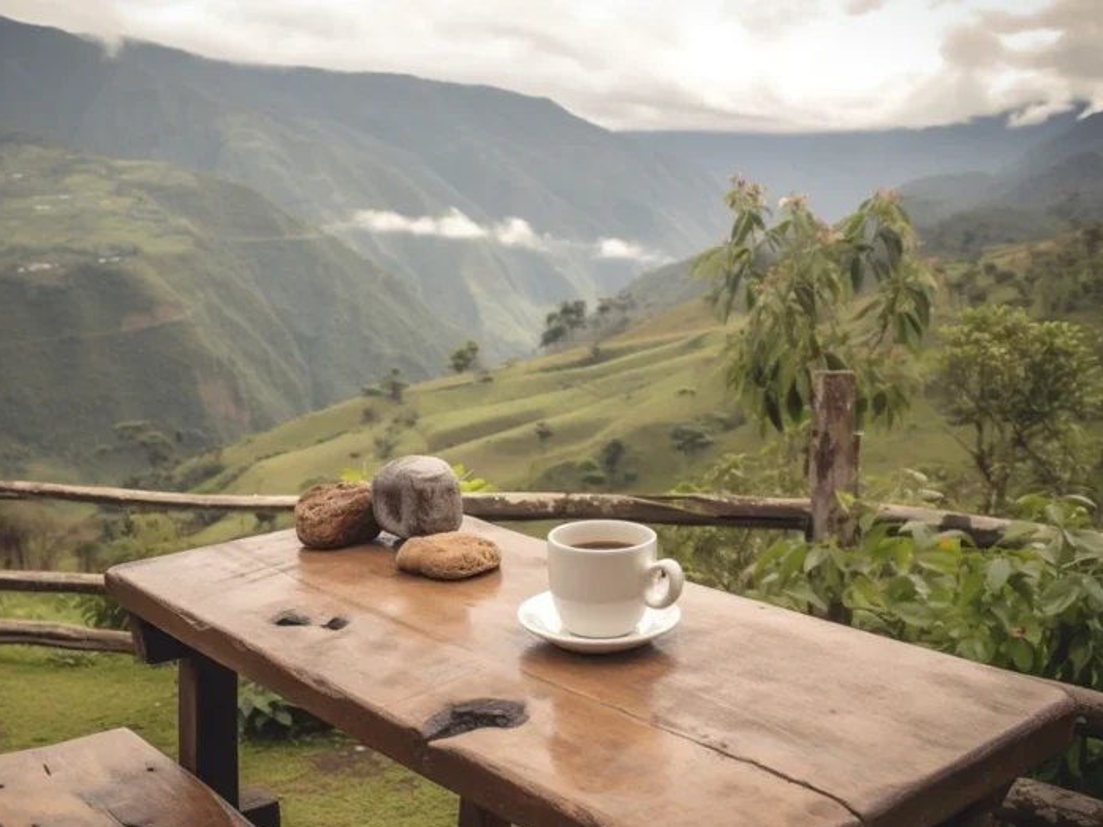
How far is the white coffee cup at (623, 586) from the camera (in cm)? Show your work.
Edges: (548, 579), (685, 579)
Physical size ~ 20.9 cm
Size in the image = 685 - 548 = 137 px
Focal length ~ 1000 px
Depth = focal length * physical size / size in the image = 1000 * 20.9 / 137 = 152.6 cm
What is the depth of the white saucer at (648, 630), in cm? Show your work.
Edges: (517, 610), (675, 626)
Physical size ~ 25.4 cm
Size in the image = sqrt((675 - 517)**2 + (626 - 610)**2) = 159 px
Depth = focal length * physical size / size in the image = 1000 * 25.4 / 159 = 159.7 cm
